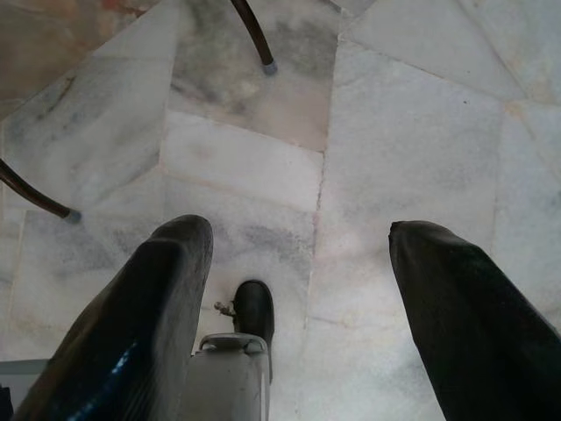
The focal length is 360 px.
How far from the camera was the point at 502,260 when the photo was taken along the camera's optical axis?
2.155 ft

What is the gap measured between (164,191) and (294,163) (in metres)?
0.257

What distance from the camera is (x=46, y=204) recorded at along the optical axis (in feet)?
2.000

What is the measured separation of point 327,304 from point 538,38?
0.671 meters

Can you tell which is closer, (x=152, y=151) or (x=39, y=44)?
(x=39, y=44)

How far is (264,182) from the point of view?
2.198 feet

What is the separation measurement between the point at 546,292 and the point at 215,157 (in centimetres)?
67.5

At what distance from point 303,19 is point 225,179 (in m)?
0.354

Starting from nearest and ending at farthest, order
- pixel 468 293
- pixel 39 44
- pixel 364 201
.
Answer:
pixel 468 293
pixel 39 44
pixel 364 201

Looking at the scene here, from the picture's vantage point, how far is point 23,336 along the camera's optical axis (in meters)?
0.668

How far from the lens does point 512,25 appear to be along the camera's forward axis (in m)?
0.698

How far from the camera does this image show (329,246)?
0.654m

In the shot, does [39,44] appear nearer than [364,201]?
Yes

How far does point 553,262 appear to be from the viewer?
2.155 feet

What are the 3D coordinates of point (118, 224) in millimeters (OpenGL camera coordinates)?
(-308, -36, -677)

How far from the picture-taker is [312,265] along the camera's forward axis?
652mm

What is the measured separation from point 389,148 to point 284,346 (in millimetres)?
418

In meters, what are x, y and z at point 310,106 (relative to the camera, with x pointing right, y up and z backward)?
(0.062, 0.193, -0.683)

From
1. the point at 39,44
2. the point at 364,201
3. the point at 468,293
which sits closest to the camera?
the point at 468,293

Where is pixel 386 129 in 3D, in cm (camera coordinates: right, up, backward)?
(20.7, 14.8, -67.7)

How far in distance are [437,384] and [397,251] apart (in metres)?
0.034

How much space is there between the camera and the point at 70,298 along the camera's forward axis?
2.193ft

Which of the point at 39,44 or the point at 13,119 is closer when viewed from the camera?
the point at 39,44
